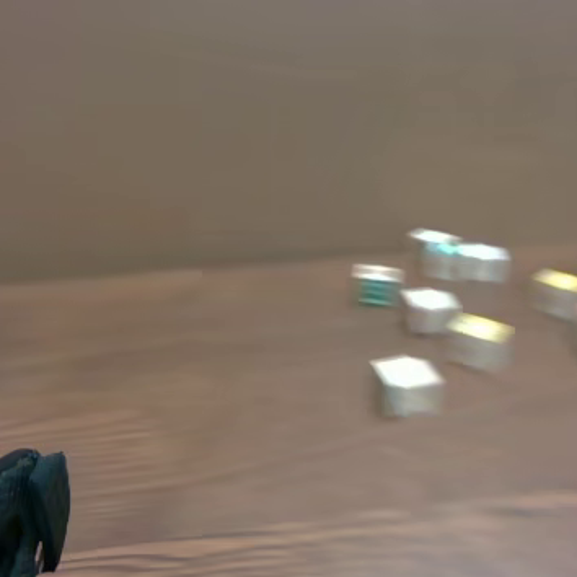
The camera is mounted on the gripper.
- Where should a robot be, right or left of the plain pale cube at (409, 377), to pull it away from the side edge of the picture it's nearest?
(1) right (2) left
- (2) left
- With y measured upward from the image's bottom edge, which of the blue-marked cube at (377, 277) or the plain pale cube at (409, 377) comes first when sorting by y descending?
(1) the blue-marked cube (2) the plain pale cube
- (1) the blue-marked cube
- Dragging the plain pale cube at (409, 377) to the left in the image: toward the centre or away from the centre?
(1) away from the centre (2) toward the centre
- (2) toward the centre
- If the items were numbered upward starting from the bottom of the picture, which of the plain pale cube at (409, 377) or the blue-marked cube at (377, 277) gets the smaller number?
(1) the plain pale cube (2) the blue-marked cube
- (1) the plain pale cube
